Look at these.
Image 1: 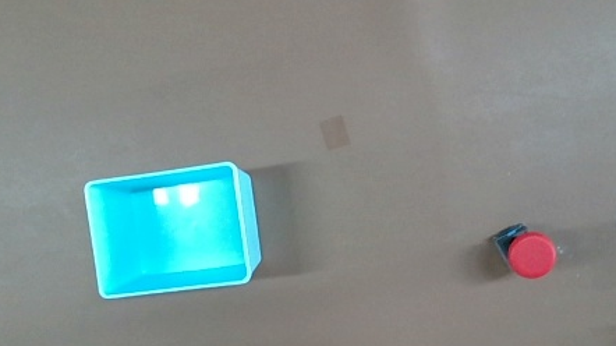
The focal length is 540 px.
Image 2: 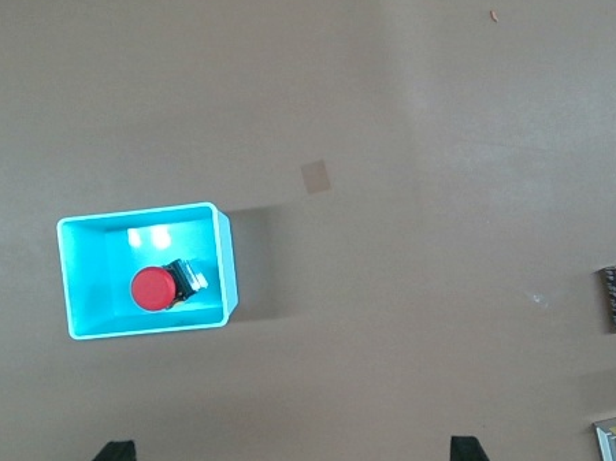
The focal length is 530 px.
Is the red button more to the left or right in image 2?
left
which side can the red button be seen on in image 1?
right
